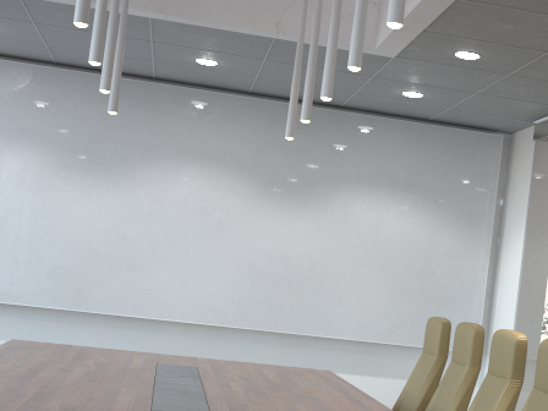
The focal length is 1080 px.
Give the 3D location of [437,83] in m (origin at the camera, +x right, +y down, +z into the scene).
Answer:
(1.51, -1.12, 10.01)

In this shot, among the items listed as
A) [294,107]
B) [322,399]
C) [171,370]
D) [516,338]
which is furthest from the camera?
[294,107]

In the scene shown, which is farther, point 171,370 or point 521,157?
point 521,157

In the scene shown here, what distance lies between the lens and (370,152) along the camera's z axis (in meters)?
11.9

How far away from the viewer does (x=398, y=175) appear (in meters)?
11.9

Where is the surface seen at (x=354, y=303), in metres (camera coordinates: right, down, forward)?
(0.87, 1.07, 11.80)

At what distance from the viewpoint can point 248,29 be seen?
889 centimetres

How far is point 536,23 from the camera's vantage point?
294 inches

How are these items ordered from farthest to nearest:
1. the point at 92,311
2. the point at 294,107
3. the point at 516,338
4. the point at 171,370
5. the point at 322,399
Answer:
the point at 92,311
the point at 294,107
the point at 171,370
the point at 322,399
the point at 516,338

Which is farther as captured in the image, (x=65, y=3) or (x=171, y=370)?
(x=65, y=3)

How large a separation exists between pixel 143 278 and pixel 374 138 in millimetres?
2899

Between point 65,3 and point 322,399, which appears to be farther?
point 65,3

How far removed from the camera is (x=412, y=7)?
7.54m

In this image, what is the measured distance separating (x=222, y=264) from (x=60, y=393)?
6596 millimetres

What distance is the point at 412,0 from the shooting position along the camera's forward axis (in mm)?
7571

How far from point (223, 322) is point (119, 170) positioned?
1.92 m

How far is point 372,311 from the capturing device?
465 inches

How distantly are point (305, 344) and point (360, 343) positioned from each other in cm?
62

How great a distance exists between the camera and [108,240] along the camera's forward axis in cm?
1160

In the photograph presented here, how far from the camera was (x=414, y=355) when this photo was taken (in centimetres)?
1204

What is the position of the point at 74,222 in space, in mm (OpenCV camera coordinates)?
(-2047, 183, 11577)

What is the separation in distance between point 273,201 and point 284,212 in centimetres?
17

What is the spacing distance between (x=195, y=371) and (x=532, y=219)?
17.1 feet
